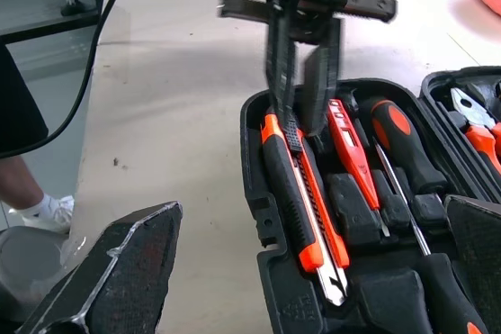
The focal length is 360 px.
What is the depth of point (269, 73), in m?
0.239
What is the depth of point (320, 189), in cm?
22.3
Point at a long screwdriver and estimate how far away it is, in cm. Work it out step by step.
Pixel: (398, 135)
Endpoints: (392, 156), (419, 138)
Apparent size = √((419 - 392)² + (156 - 138)²) = 32 px
True size ≈ 2.2 cm
Depth = focal length · true size / apparent size = 360 · 2.2 / 32 = 24.8 cm
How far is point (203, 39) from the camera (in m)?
0.364
